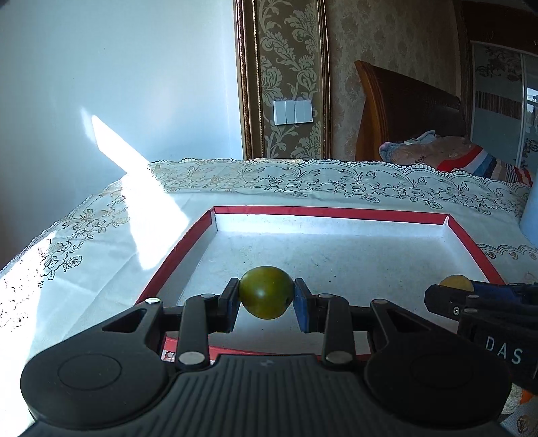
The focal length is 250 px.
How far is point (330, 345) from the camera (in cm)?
6.6
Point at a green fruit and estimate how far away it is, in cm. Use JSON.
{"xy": [266, 287], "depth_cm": 13.5}
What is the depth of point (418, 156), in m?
0.92
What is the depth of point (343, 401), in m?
0.04
